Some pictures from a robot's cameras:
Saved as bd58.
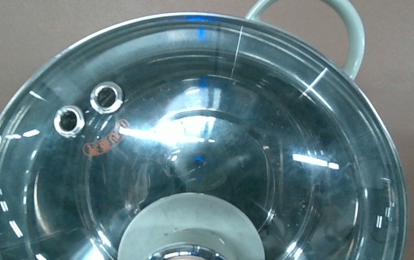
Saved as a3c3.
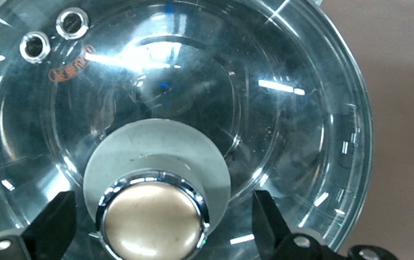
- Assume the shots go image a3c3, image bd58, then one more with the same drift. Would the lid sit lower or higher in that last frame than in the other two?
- lower
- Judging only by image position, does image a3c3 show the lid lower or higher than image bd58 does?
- higher
